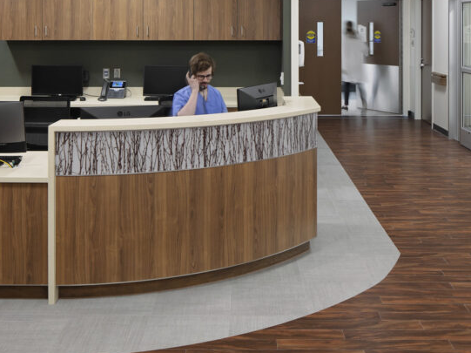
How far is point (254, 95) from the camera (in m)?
4.992
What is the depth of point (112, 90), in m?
7.688
